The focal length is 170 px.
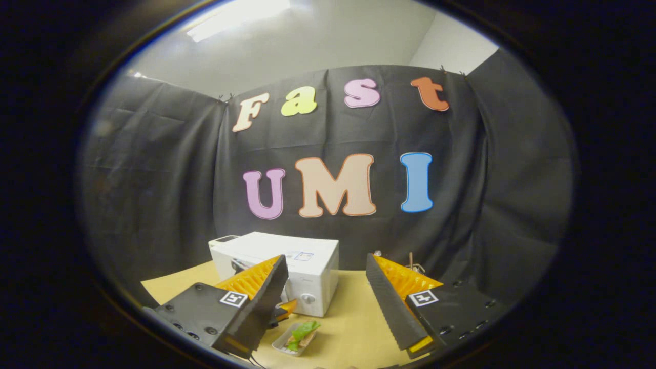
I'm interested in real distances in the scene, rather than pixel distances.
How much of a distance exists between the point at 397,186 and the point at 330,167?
317 millimetres

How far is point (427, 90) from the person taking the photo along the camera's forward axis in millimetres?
622

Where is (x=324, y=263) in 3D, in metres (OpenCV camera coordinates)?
(-0.013, 0.243, 0.428)

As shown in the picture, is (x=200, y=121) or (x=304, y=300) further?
(x=200, y=121)

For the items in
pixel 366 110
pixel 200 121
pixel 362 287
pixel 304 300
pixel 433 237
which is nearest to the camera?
pixel 304 300

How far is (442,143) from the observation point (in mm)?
616

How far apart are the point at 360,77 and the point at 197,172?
4.003 ft

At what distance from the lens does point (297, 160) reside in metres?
0.791

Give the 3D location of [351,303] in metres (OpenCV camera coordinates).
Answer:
(0.085, 0.486, 0.468)

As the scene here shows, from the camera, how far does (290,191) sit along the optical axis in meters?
0.797

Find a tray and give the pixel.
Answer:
(287, 344)

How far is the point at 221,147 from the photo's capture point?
96.6 cm

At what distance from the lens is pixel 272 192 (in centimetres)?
82.8

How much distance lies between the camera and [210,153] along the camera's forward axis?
3.035ft

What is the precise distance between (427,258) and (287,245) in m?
0.667

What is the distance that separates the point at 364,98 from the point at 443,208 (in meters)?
0.726

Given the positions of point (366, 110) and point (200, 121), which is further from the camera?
point (200, 121)

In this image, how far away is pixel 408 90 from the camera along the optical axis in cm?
65.3
